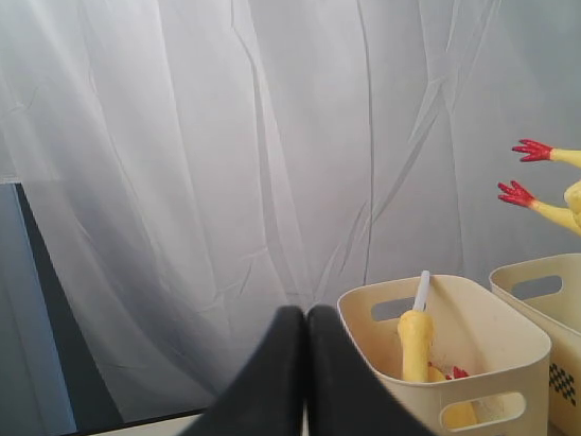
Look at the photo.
From this vantage point, how far off is the point at 88,402?
105.3 cm.

Tell me the distance between the camera and the point at 77,429.
107.6 cm.

Depth reading at the point at 16,120?
81.4 cm.

Quick one: depth of the point at 297,92?
77.8 cm.

